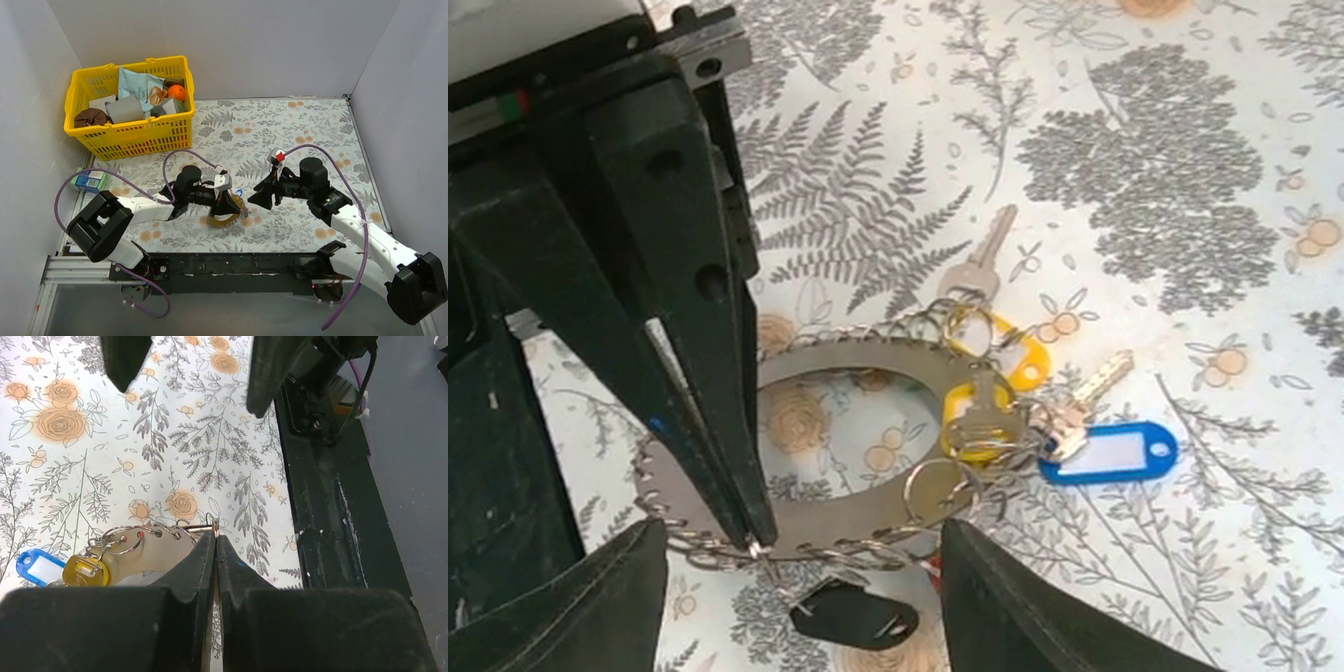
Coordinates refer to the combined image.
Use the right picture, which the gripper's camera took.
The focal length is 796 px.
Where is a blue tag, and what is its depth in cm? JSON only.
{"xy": [1111, 449], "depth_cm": 29.1}
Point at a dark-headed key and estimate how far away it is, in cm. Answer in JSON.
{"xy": [852, 610], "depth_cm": 27.4}
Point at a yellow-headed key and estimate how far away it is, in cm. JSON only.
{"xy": [980, 392], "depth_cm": 27.4}
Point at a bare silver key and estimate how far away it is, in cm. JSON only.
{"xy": [981, 260], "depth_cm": 33.7}
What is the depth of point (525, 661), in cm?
8.1
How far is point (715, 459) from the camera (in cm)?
20.8
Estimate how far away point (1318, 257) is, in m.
0.286
